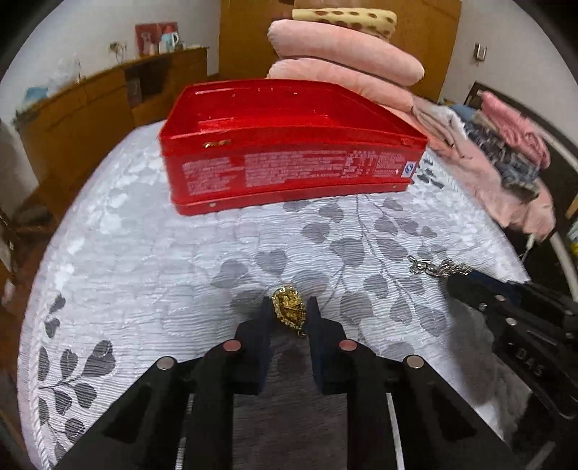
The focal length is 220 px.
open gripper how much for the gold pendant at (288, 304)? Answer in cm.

Maybe 1.7 centimetres.

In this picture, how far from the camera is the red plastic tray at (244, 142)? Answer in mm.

The camera is 132 millimetres from the red plastic tray at (244, 142).

